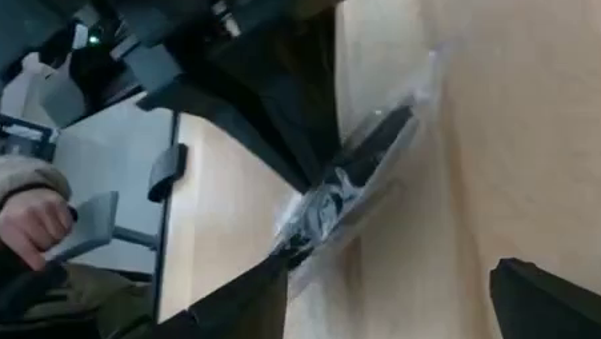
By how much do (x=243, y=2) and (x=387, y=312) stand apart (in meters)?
0.105

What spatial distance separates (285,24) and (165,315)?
0.200 m

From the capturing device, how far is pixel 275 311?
0.092m

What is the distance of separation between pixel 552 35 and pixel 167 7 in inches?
4.39

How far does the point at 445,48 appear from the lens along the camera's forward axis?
0.471 feet

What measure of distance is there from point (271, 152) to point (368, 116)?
4.0cm

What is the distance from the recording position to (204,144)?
0.284 meters

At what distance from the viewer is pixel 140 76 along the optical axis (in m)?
0.148

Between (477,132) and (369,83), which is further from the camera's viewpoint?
(369,83)

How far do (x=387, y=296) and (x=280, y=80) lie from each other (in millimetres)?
80

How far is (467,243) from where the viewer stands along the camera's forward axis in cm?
11.8

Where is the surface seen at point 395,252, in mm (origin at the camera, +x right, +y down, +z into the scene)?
(31, 27, 137)

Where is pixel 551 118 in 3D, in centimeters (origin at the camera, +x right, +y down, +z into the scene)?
(6.6, -1.4, 10.8)

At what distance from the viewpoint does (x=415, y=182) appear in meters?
0.139

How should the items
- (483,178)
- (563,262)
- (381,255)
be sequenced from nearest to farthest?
(563,262), (483,178), (381,255)

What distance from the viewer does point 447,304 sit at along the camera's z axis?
0.117 meters

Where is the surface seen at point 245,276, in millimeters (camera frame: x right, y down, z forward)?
(-11, 23, 92)

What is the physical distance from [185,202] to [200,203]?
0.92 inches

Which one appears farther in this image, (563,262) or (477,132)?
(477,132)

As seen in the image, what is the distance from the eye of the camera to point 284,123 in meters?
0.158

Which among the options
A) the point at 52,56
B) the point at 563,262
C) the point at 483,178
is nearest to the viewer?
the point at 563,262

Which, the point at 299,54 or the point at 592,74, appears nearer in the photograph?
the point at 592,74

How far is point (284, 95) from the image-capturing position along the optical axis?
0.497 feet
